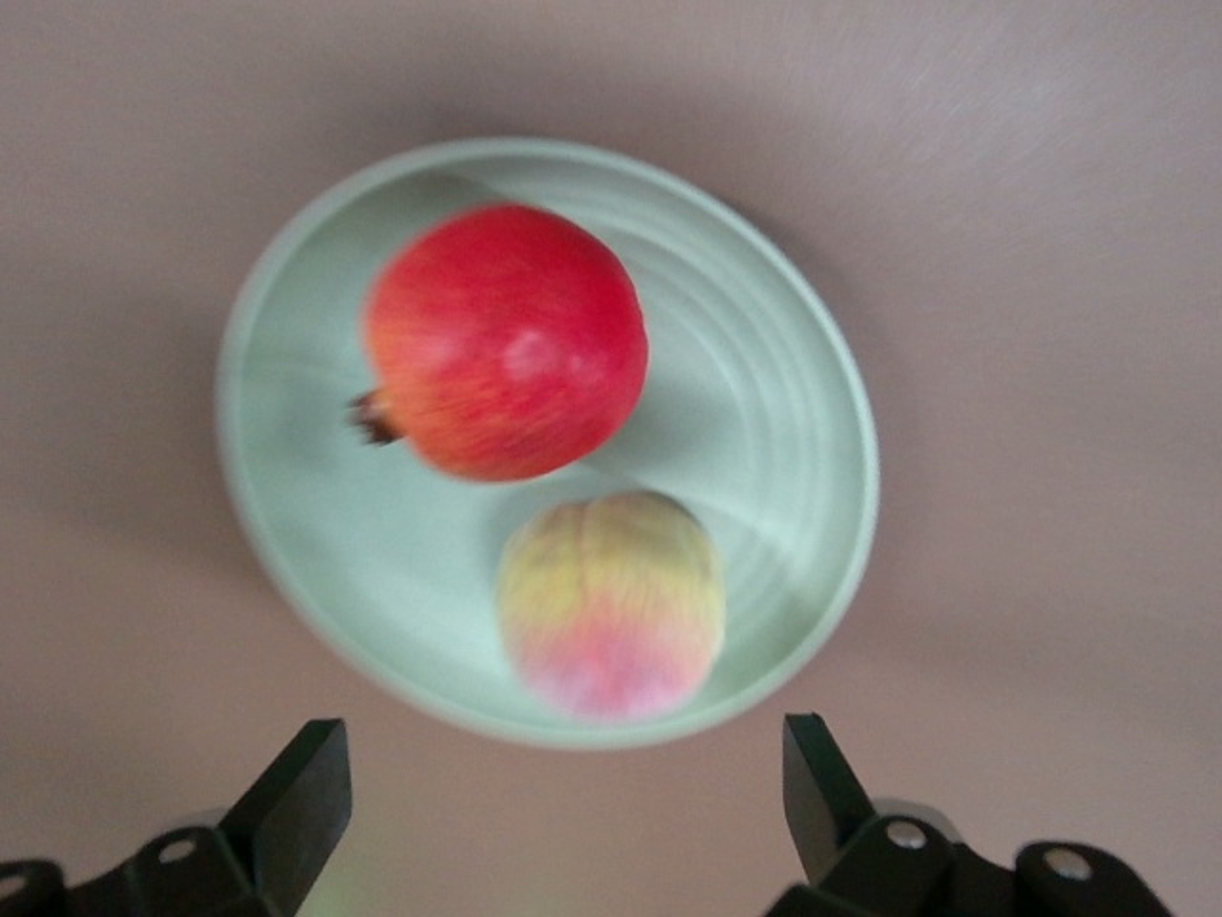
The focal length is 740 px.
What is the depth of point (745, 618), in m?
0.27
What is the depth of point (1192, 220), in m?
0.21
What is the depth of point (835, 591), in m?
0.24
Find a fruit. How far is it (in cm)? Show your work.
Location: (506, 344)
Endpoints: (364, 330), (645, 355)
Size in pixels = √((645 - 364)² + (355 - 330)²) = 282 px
True size ≈ 7.6 cm
Distance = focal length × true size / size in pixels = 740 × 7.6 / 282 = 19.9 cm
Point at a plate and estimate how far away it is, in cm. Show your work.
Location: (749, 428)
Endpoints: (220, 443), (875, 443)
Size in pixels = 875 - 220 = 655 px
True size ≈ 22.9 cm
Distance = focal length × true size / size in pixels = 740 × 22.9 / 655 = 25.9 cm
